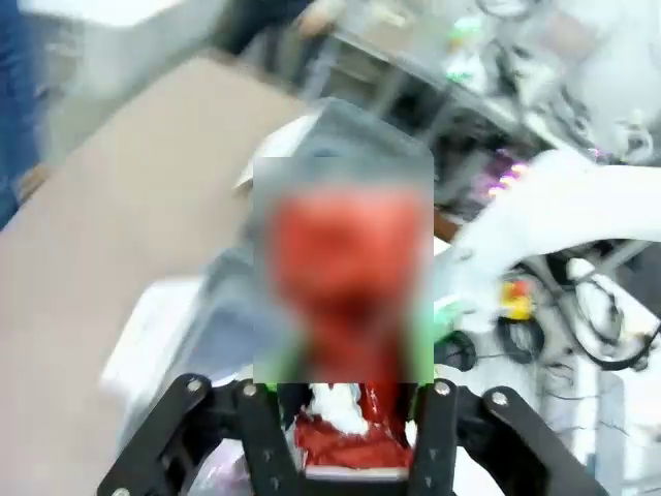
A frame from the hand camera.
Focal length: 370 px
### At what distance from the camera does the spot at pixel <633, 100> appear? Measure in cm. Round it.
202 cm.

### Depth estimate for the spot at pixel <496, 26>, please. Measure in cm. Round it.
131 cm.

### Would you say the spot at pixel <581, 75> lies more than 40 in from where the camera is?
Yes.

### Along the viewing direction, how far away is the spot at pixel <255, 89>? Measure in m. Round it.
0.73 m.

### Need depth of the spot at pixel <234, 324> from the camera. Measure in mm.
472 mm.

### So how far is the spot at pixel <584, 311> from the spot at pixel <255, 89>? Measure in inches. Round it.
38 in.

